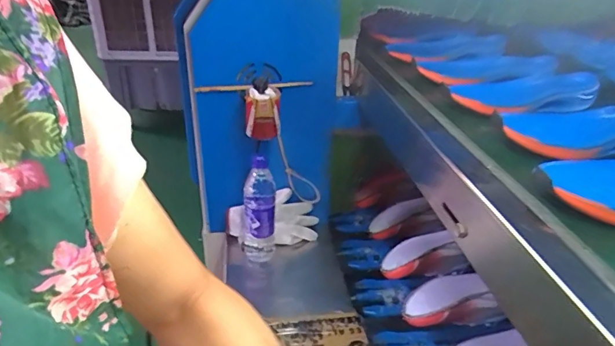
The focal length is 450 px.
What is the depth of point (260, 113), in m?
0.848
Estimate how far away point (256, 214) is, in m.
0.885
